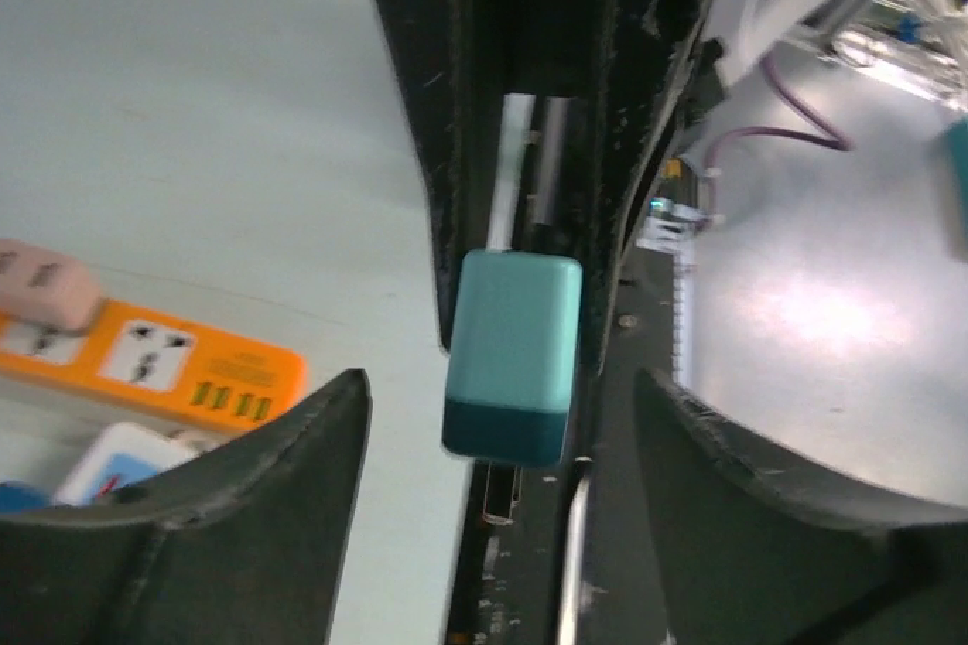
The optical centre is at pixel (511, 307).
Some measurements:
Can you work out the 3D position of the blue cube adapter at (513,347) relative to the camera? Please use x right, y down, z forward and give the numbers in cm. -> 0.0, 0.8, 11.9
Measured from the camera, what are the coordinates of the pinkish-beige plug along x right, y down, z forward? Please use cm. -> -22.0, -1.0, 28.0
